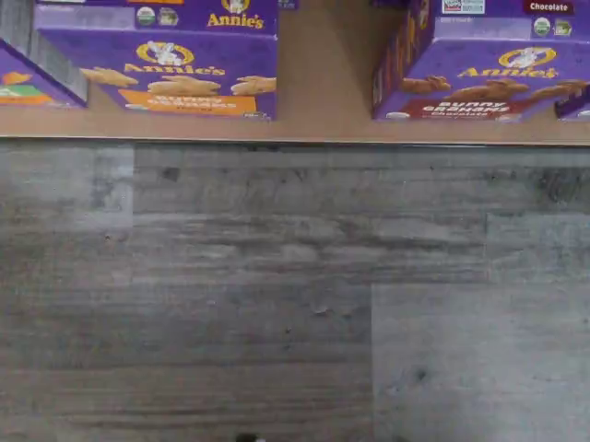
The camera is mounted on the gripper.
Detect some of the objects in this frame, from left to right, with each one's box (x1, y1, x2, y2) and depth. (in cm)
1. purple snack box: [0, 0, 88, 108]; 40.0 cm
2. purple snack box: [36, 0, 278, 120]; 35.0 cm
3. purple snack box: [373, 0, 590, 122]; 35.9 cm

